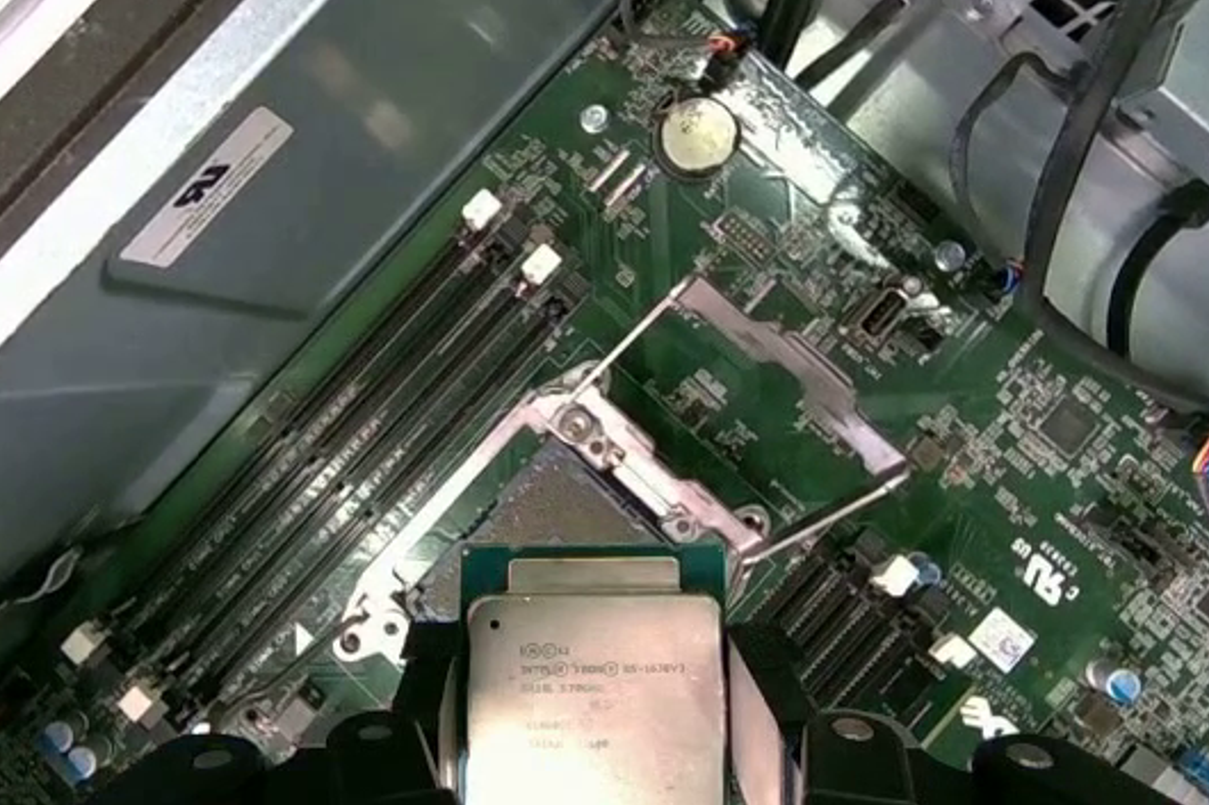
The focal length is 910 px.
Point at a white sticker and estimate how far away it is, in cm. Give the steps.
Location: (261, 135)
Edges: (141, 264), (278, 117)
Apparent size = √((278 - 141)² + (264 - 117)²) = 201 px
Physical size ≈ 3.0 cm
Depth = focal length · physical size / apparent size = 910 · 3.0 / 201 = 13.6 cm
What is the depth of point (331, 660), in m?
0.235
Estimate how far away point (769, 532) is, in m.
0.234
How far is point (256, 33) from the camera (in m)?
0.097
